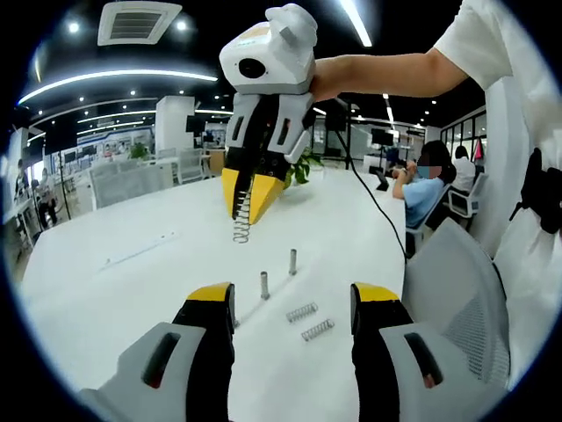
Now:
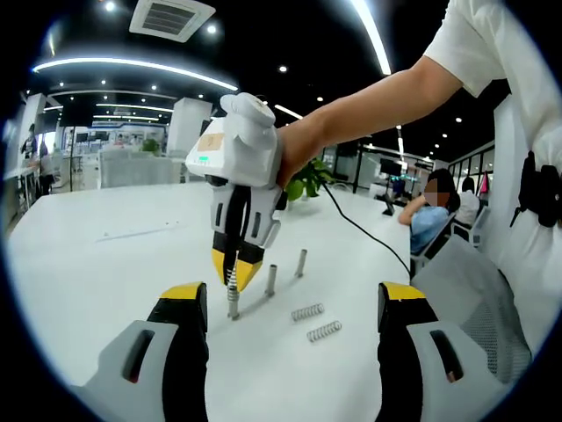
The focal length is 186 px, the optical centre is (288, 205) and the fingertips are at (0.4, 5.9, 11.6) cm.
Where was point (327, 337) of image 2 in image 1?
[321, 335]
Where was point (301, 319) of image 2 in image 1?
[296, 319]
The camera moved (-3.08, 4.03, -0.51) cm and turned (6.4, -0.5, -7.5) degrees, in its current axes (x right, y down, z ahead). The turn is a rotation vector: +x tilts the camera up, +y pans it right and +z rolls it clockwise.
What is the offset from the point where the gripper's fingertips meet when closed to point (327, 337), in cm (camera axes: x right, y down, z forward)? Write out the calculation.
Same point in image 1: (321, 335)
Lens distortion: too large to triangulate
Depth by eye ~ 21.0 cm
Right of the camera ~ 5.5 cm
Down from the camera ~ 18.7 cm
From the fingertips = (right, down, depth) - fingertips = (5.5, 18.7, 21.0) - (0.4, 5.9, 11.6) = (5.1, 12.8, 9.4) cm
Is that point where the fingertips would close? no
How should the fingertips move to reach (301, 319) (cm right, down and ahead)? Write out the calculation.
Same point in image 1: (296, 319)
Lens distortion: too large to triangulate
Depth by eye ~ 24.2 cm
Right of the camera ~ 2.0 cm
Down from the camera ~ 17.2 cm
From the fingertips = (right, down, depth) - fingertips = (2.0, 17.2, 24.2) - (0.4, 5.9, 11.6) = (1.6, 11.3, 12.6) cm
Is that point where the fingertips would close? no
